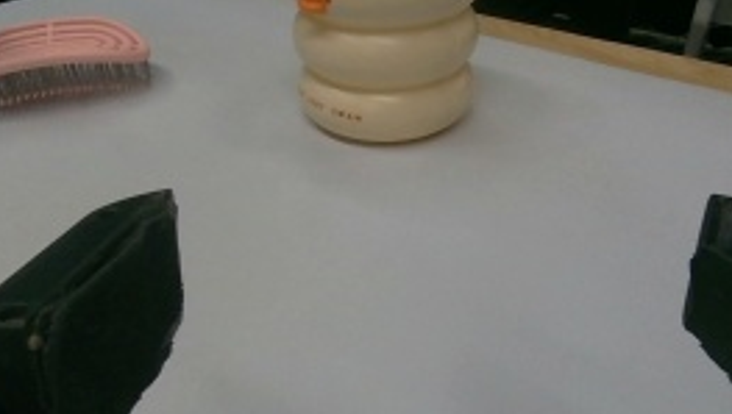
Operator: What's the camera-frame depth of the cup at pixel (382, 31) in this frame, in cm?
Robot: 29.1 cm
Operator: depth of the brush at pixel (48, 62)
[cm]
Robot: 37.2 cm
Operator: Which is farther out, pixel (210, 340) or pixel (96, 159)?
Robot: pixel (96, 159)
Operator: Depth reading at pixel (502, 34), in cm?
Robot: 50.3 cm
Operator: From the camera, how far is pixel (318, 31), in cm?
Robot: 30.3 cm
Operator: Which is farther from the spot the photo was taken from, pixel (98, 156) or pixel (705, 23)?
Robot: pixel (705, 23)
